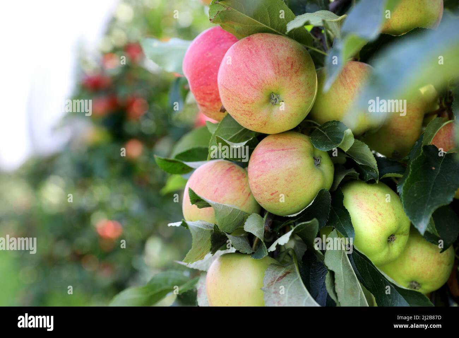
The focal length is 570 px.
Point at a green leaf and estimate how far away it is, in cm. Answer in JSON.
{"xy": [154, 290], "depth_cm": 51.0}
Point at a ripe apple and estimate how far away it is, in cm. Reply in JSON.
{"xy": [267, 82], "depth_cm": 39.6}
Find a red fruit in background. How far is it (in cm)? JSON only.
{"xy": [207, 69], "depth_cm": 44.8}
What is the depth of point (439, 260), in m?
0.42
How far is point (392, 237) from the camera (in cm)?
40.4
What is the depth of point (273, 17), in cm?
40.2
